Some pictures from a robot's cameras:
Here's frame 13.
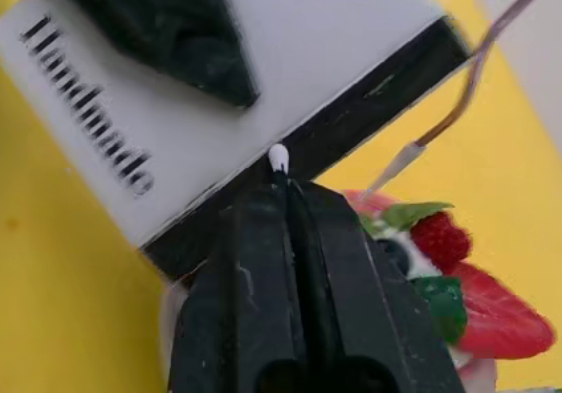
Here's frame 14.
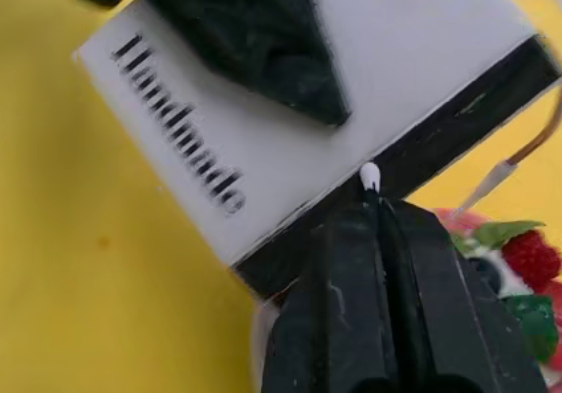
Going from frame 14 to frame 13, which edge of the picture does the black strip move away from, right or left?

Right.

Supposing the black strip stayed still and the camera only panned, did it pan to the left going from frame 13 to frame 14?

Yes.

